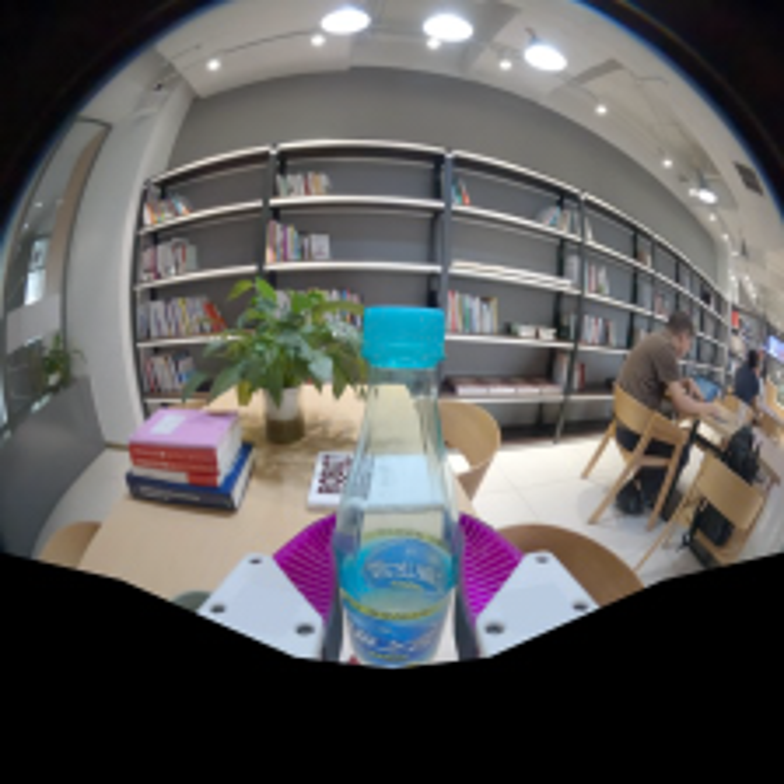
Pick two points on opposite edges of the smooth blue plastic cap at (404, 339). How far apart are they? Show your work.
Physical span ≈ 2.1 cm
Opposite edges: (404, 309), (404, 369)
Apparent span = 369 − 309 = 60 px
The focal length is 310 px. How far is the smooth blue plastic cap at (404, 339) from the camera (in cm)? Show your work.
Depth = focal length × physical span / apparent span = 310 × 2.1 / 60 = 10.8 cm
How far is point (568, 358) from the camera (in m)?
2.13
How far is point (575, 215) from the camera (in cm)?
174.6
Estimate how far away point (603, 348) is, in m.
2.02
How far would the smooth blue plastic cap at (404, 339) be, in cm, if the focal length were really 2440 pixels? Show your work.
Depth = focal length × physical span / apparent span = 2440 × 2.1 / 60 = 85.4 cm
